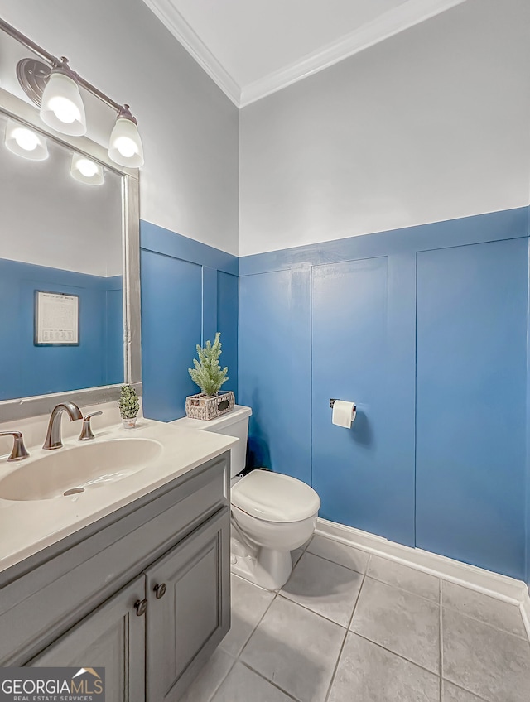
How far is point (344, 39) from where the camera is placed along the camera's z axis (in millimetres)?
1660

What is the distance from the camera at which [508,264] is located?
1357 millimetres

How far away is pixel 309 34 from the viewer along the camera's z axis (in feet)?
5.38

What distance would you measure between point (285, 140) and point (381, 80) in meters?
0.61

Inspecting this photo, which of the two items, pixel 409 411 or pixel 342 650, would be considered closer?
pixel 342 650

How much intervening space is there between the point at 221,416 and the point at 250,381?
0.46m

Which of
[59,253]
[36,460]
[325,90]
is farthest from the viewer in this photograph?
[325,90]

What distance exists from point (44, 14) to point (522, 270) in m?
2.22

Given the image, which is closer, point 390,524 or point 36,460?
point 36,460

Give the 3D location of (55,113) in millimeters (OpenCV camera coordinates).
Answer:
(-737, -833, 1005)

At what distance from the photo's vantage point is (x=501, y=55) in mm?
1347

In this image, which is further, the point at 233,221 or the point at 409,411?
the point at 233,221

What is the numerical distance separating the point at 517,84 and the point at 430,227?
26.6 inches

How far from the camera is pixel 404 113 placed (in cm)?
156

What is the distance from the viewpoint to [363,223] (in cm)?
168

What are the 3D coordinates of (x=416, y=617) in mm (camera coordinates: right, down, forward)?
(677, 1190, 1275)

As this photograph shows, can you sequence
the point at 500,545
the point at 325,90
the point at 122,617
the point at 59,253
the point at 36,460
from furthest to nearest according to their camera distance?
the point at 325,90, the point at 500,545, the point at 59,253, the point at 36,460, the point at 122,617

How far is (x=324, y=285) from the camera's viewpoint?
179 centimetres

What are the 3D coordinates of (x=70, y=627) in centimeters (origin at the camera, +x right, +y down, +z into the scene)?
(-42, 60, 62)

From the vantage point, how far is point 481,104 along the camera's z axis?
1.39 metres

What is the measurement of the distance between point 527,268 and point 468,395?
645 mm

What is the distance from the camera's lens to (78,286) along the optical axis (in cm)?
117

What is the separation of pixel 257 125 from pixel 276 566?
2.73 m
